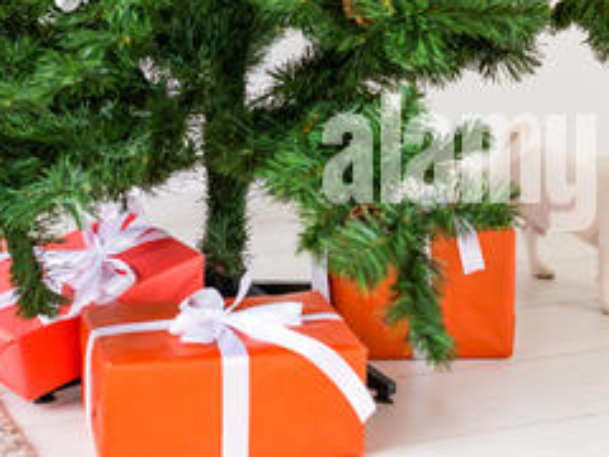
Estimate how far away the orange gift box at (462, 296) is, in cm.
144.3
